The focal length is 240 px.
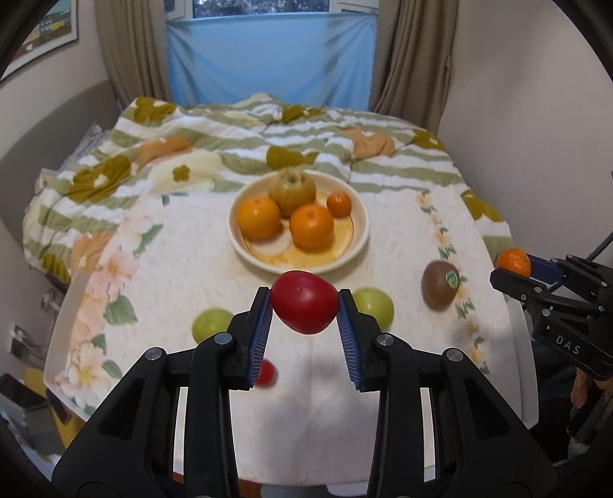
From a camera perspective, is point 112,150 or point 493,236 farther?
point 112,150

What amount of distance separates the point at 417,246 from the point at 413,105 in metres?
1.297

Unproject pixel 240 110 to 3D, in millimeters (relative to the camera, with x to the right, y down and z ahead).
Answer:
(-317, -606, 1018)

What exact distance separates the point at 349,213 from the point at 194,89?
1536 millimetres

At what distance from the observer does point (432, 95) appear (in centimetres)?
109.6

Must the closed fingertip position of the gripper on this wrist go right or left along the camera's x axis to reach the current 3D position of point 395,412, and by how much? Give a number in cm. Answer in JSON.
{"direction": "right", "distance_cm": 2.3}

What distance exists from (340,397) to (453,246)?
0.290m

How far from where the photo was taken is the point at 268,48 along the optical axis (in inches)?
43.16

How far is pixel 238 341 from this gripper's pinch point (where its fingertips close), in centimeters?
6.1

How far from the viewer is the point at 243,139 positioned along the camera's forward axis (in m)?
0.839

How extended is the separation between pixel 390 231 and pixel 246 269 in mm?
223

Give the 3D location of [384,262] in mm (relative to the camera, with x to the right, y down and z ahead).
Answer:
(109, 39, 314)

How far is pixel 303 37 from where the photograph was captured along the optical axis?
1.044m

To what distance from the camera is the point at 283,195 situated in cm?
32.1

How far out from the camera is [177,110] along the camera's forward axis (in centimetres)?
83.2

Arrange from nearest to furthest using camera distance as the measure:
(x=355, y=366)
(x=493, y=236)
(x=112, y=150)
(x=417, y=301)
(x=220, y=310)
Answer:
1. (x=355, y=366)
2. (x=220, y=310)
3. (x=417, y=301)
4. (x=493, y=236)
5. (x=112, y=150)

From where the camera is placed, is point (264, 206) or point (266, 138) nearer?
point (264, 206)

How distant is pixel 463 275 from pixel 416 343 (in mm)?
142

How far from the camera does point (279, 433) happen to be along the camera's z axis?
0.171m

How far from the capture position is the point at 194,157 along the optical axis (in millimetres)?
731

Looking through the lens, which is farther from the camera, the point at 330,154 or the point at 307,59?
the point at 307,59

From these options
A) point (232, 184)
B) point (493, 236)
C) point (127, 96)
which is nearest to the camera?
point (493, 236)

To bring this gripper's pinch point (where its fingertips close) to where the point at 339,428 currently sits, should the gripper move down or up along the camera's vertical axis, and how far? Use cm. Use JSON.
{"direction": "down", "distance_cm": 16.1}

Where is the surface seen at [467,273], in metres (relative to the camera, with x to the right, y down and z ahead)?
(0.251, 0.060, 0.300)

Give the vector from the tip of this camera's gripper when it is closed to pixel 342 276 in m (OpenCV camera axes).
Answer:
(0.048, 0.019, 0.168)

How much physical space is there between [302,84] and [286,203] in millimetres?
1318

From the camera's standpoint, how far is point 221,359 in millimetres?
65
